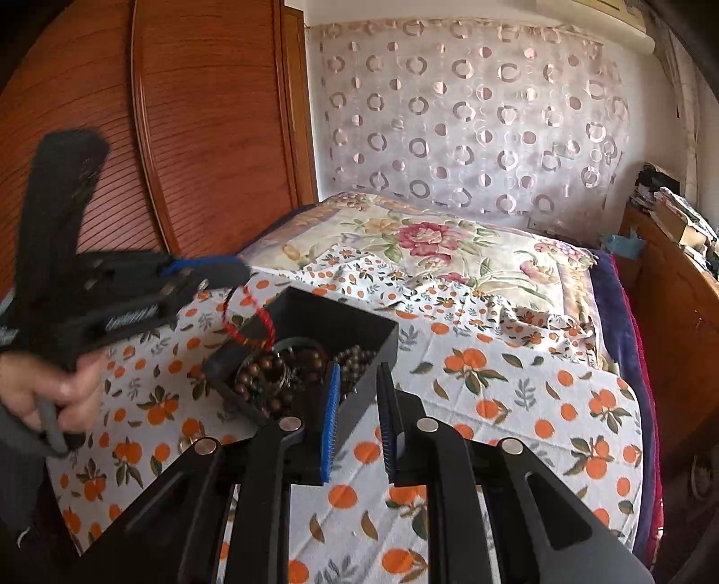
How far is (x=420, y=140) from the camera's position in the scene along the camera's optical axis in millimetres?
1693

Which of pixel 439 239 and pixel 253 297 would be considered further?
pixel 439 239

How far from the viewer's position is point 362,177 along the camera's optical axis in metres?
2.065

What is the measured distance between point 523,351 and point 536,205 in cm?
183.8

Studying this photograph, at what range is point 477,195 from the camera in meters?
1.749

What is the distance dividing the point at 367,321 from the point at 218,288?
132 mm

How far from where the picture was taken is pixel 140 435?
19.7cm

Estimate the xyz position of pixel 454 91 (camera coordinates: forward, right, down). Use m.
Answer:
(1.358, 0.645, -1.410)

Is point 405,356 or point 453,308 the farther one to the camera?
point 453,308

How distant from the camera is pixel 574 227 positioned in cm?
146.5

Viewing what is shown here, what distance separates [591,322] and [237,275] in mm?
884

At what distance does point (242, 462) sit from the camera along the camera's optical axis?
65mm

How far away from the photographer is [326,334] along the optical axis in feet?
0.920

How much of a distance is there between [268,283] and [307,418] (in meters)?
0.340

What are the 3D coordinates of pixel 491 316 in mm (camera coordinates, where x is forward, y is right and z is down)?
(691, 363, 35)

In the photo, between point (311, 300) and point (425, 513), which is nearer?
point (425, 513)

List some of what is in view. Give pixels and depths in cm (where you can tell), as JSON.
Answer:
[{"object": "orange-print cloth", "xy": [517, 382], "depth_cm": 23.5}, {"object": "red beaded cord", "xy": [256, 317]}]

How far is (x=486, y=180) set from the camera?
64.94 inches
